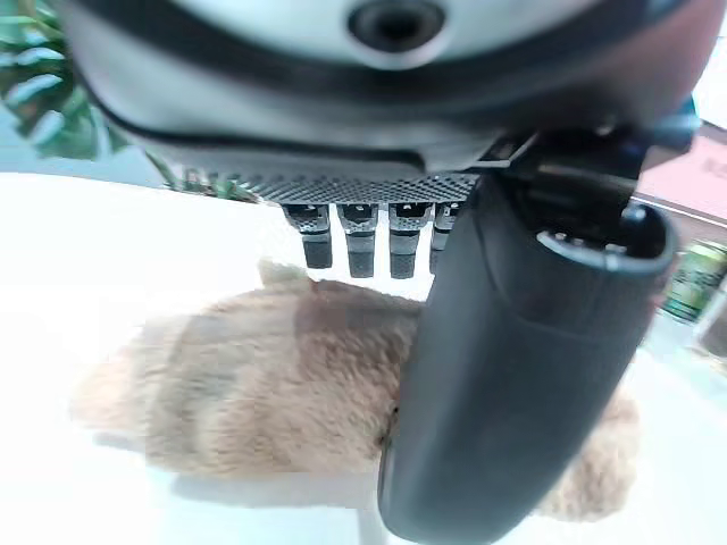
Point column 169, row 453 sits 12.5 centimetres from the camera.
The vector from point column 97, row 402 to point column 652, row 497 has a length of 27.2 centimetres.
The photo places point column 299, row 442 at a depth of 10.9 centimetres.
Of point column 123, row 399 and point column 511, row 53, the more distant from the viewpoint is point column 123, row 399.
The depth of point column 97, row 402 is 14.4 centimetres.
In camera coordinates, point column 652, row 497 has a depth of 18.0 centimetres.
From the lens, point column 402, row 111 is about 4.8 centimetres away.
